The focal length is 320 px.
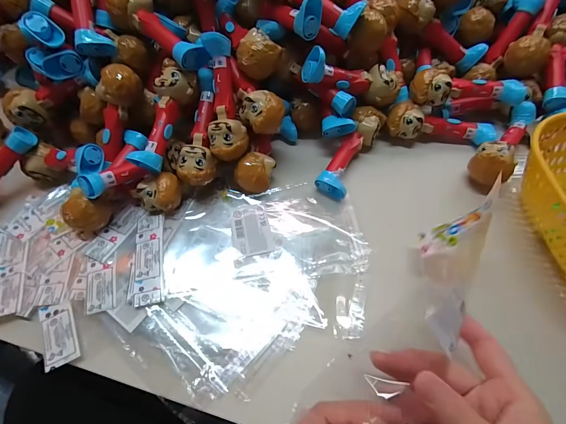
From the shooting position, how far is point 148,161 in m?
0.322

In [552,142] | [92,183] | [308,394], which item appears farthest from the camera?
[552,142]

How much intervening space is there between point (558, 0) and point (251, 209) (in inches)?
17.56

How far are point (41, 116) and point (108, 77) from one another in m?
0.112

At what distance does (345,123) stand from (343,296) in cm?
19.4

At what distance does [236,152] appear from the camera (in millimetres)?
340

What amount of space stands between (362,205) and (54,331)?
0.333 m

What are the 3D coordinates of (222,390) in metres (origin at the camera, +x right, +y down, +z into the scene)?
(-0.051, 0.151, 0.267)

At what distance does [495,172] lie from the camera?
0.336 metres

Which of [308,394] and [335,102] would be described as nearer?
[308,394]

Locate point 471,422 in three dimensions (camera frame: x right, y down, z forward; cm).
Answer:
(10.8, 12.1, 18.0)

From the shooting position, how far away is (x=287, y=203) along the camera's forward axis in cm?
36.1

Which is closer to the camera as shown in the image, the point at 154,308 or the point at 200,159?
the point at 154,308

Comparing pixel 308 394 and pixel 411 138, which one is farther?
pixel 411 138

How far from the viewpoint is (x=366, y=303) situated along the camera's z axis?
1.000 feet

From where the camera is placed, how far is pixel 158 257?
32.4 cm

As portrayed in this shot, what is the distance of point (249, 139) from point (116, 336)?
240 millimetres

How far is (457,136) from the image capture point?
0.391m

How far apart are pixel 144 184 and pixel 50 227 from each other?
0.391ft

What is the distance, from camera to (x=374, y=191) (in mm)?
369

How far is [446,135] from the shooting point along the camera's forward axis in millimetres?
393

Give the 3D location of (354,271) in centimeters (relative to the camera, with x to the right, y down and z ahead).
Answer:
(7.2, 6.1, 32.0)

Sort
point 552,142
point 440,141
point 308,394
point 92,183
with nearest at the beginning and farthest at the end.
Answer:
point 308,394 < point 92,183 < point 552,142 < point 440,141
